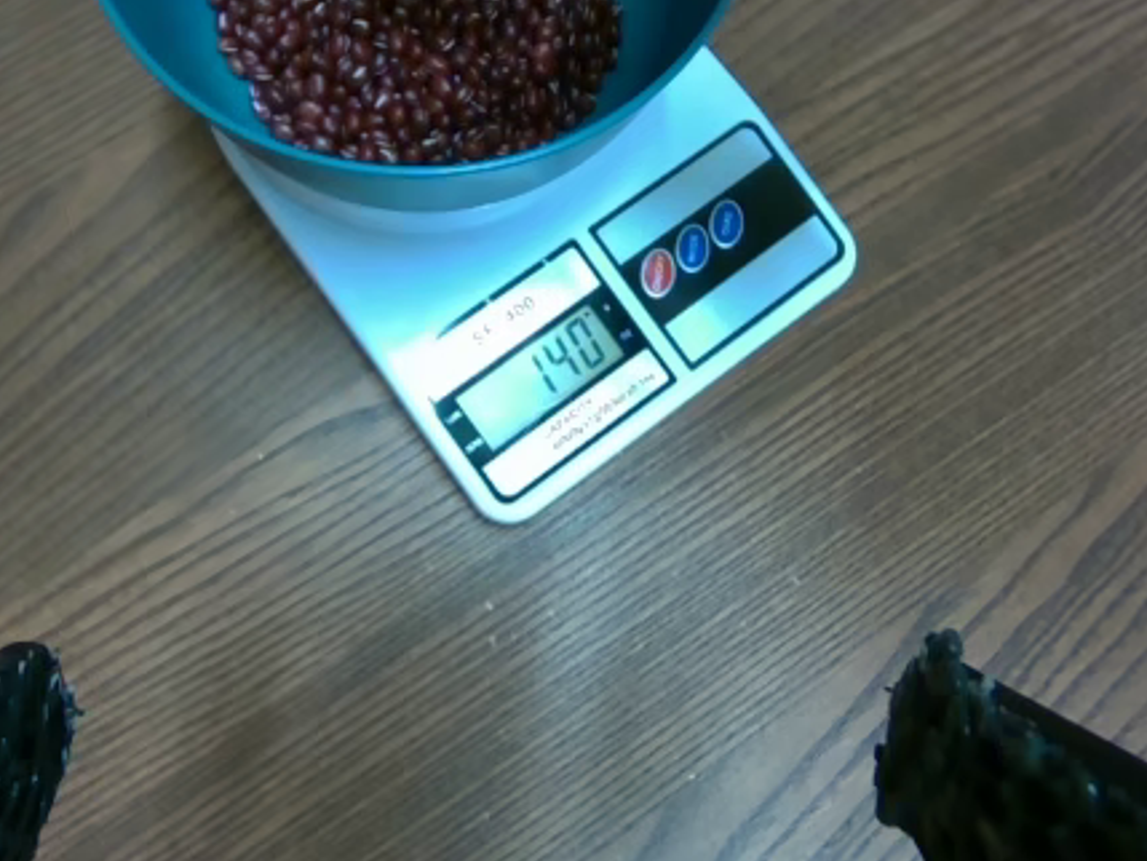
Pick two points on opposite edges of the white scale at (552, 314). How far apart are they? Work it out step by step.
Actual size ≈ 15.1 cm
Opposite edges: (359, 340), (732, 75)
Apparent size = √((732 − 359)² + (340 − 75)²) = 458 px
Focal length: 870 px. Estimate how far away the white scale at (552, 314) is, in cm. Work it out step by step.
Depth = focal length × actual size / apparent size = 870 × 15.1 / 458 = 28.7 cm
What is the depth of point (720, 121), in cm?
28.5
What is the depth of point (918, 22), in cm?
32.0
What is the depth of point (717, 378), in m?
0.278
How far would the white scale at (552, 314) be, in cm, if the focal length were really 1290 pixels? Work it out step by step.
Depth = focal length × actual size / apparent size = 1290 × 15.1 / 458 = 42.5 cm
